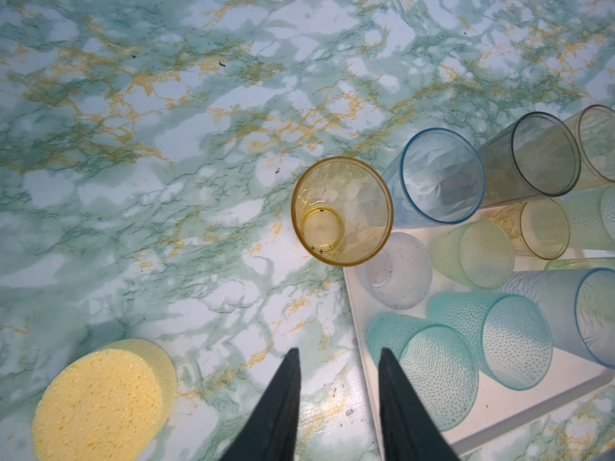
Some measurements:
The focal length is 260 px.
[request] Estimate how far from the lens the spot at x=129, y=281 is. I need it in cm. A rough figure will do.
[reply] 32 centimeters
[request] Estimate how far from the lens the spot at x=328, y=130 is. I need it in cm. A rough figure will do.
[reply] 36 centimeters
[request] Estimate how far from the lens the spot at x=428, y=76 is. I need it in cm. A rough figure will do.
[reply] 38 centimeters
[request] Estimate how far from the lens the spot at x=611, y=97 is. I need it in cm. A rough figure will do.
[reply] 41 centimeters
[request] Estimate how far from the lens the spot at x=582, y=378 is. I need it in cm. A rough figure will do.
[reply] 34 centimeters
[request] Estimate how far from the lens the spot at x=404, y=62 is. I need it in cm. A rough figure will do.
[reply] 38 centimeters
